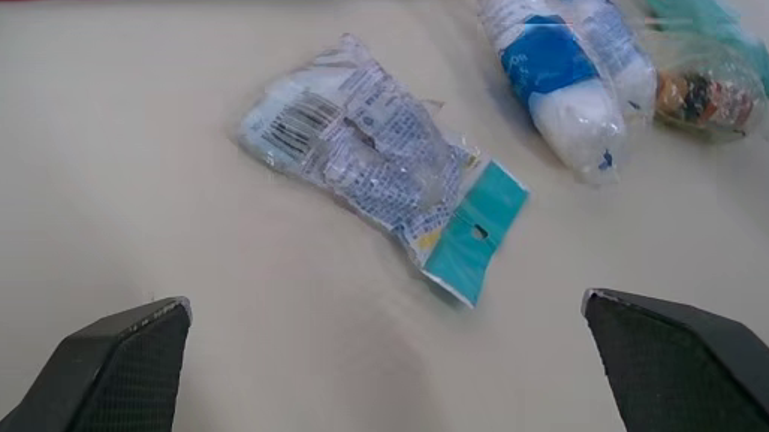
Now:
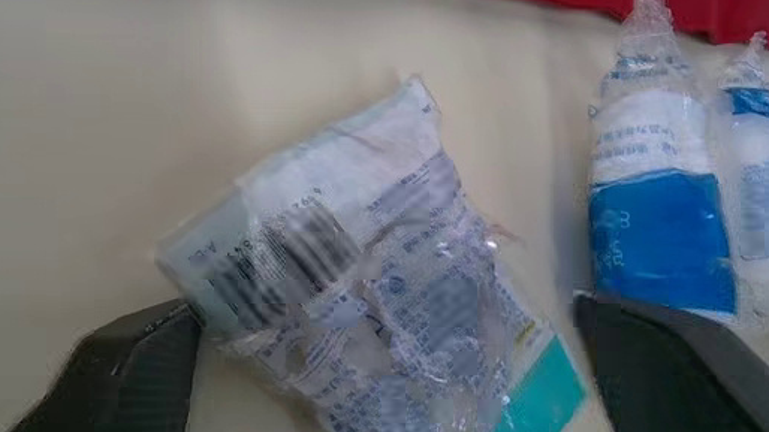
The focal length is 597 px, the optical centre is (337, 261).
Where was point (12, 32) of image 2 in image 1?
[157, 16]
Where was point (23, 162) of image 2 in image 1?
[182, 64]
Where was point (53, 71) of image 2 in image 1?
[180, 29]
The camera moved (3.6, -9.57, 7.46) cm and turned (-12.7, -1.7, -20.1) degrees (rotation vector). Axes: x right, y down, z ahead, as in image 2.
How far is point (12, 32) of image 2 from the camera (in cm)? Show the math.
Same point in image 1: (157, 16)
Lens distortion: small
Corrected for the turn = (157, 16) rotated by (12.7, 1.7, 20.1) degrees = (285, -206)
Shift in x = 285 − 12 = 273 px
Pixels from centre = 285 − 337 = -52 px
Depth = (focal length × move right − pixels from centre × move ahead) / shift = (597 × 3.6 − (-52) × 7.46) / 273 = (2149.2 − (-387.92)) / 273 = 2537.12 / 273 = 9.3 cm
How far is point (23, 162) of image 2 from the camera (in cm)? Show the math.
Same point in image 1: (182, 64)
Lens distortion: small
Corrected for the turn = (182, 64) rotated by (12.7, 1.7, 20.1) degrees = (294, -138)
Shift in y = -138 − 162 = -300 px
Pixels from centre = -138 − 261 = -399 px
Depth = (focal length × move down − pixels from centre × move ahead) / shift = (597 × (-9.57) − (-399) × 7.46) / (-300) = (-5713.29 − (-2976.54)) / (-300) = -2736.75 / (-300) = 9.1 cm
